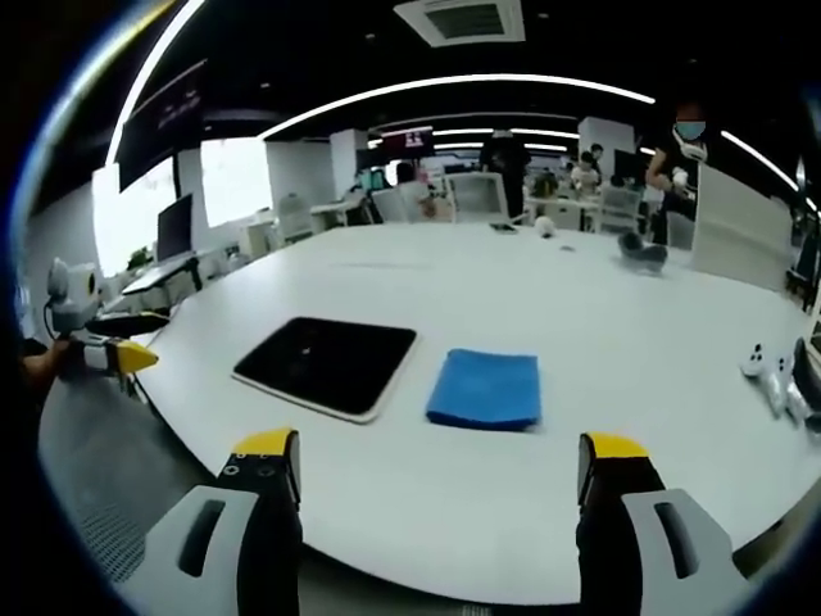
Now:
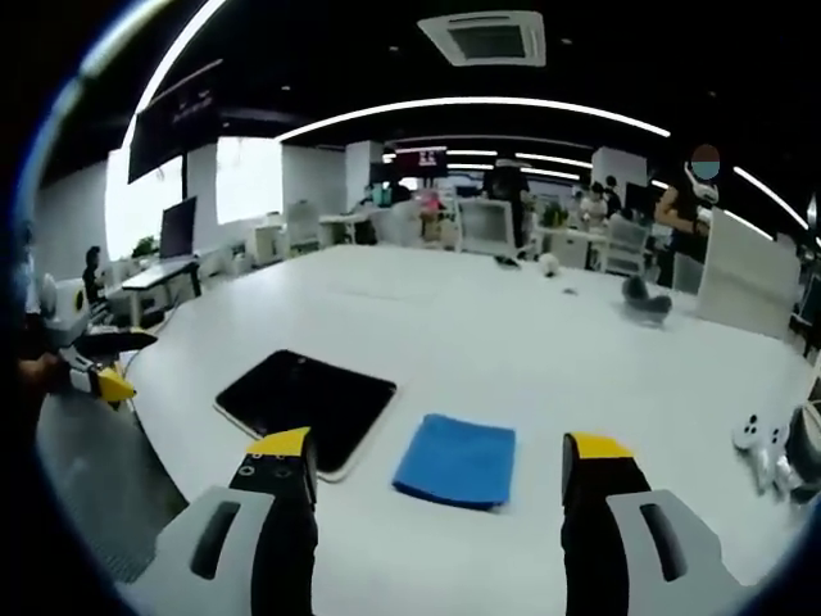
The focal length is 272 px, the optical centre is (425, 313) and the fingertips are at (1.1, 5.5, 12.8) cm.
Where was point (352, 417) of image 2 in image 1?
[376, 364]
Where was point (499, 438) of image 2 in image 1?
[523, 364]
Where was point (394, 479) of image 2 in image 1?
[427, 409]
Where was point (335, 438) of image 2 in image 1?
[361, 385]
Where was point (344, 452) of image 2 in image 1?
[371, 396]
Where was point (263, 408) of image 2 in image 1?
[284, 370]
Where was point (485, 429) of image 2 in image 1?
[509, 358]
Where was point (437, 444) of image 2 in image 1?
[464, 375]
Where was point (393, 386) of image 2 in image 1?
[413, 333]
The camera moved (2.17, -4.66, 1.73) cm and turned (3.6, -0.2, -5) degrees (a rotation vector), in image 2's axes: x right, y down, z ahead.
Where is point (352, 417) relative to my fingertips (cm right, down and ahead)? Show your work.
Same point in image 1: (376, 364)
Lens distortion: too large to triangulate
Estimated depth: about 28.3 cm
Right of the camera: about -8.3 cm
Down from the camera: about 11.7 cm
Offset = (right, down, depth) - fingertips = (-8.3, 11.7, 28.3) - (1.1, 5.5, 12.8) = (-9.4, 6.2, 15.5) cm
Between the fingers? no
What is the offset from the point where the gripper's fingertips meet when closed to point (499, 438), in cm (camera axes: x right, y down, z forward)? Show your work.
Same point in image 1: (523, 364)
Lens distortion: too large to triangulate
Estimated depth: about 24.4 cm
Right of the camera: about 7.4 cm
Down from the camera: about 12.4 cm
Offset = (right, down, depth) - fingertips = (7.4, 12.4, 24.4) - (1.1, 5.5, 12.8) = (6.3, 6.9, 11.6) cm
Between the fingers? no
